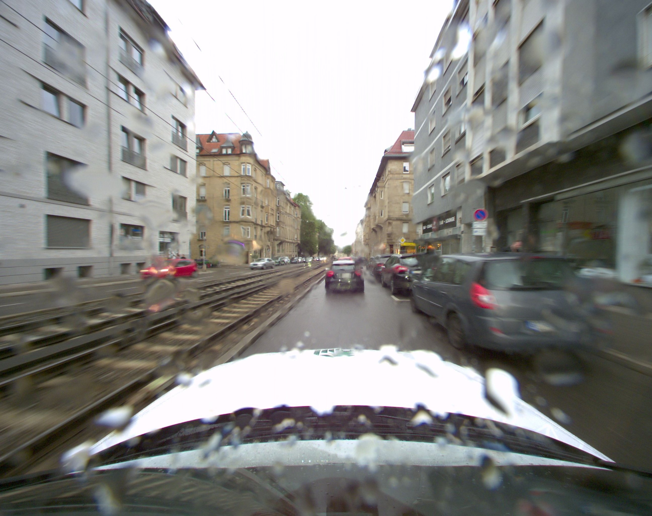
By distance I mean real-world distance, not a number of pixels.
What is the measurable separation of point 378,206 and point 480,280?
138ft

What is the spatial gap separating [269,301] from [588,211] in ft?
39.8

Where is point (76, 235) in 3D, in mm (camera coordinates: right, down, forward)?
(-15437, -1246, 14804)

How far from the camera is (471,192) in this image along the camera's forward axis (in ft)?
42.5

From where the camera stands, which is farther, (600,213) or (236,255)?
(236,255)

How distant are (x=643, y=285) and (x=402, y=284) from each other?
18.7 feet

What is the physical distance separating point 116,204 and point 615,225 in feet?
81.5

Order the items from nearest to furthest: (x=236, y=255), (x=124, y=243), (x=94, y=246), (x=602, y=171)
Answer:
(x=602, y=171), (x=94, y=246), (x=124, y=243), (x=236, y=255)

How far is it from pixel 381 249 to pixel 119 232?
38.9 meters

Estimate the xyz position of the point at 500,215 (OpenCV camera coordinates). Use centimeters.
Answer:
(781, -185, 1118)

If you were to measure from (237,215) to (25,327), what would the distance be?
37495 mm

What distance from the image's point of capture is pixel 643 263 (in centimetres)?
576

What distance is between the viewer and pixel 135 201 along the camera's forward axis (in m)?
18.8

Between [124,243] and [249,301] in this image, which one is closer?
[249,301]

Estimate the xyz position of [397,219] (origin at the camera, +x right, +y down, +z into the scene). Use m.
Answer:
(10.76, -5.79, 39.10)

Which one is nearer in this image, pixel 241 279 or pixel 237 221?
pixel 241 279

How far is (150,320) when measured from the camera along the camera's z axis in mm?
5966

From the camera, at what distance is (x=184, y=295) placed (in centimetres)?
1021

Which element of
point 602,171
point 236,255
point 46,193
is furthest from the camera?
point 236,255

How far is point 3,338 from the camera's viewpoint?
16.1 feet

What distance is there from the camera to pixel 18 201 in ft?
39.6

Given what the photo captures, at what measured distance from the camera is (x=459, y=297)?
3.82 metres

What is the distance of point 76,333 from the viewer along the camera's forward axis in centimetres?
501
